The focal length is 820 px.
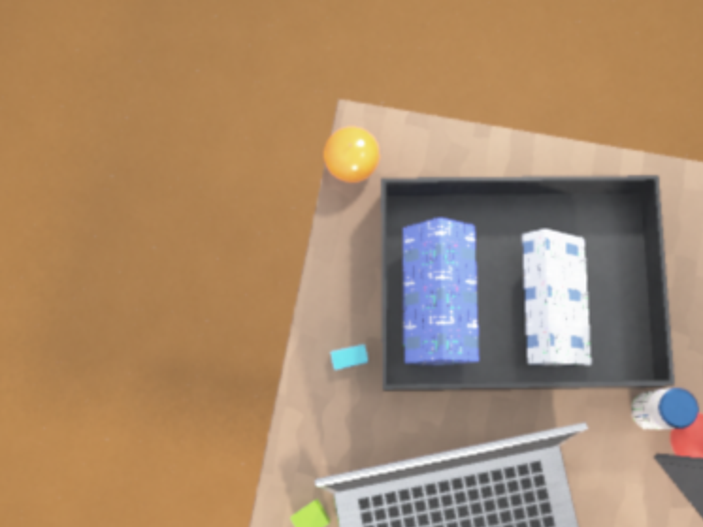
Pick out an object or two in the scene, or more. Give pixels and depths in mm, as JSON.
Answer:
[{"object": "can", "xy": [666, 409], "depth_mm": 1030}, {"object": "box", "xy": [556, 300], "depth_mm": 1120}]

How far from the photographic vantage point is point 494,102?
81.10 inches

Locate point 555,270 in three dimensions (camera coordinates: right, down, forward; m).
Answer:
(0.285, 0.009, 1.128)

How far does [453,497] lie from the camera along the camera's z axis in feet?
3.74

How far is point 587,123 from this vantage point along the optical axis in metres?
2.04

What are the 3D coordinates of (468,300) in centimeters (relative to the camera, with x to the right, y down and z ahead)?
(16.4, 5.1, 113.7)

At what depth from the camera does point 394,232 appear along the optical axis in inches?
48.49

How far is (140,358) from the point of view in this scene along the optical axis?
1981 millimetres

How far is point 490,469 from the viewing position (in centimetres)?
114.6

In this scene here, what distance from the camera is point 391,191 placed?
1.22 m

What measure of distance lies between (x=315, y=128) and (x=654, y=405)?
1248 mm

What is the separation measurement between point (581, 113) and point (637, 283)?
0.95 m

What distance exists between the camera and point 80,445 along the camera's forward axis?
1949 millimetres
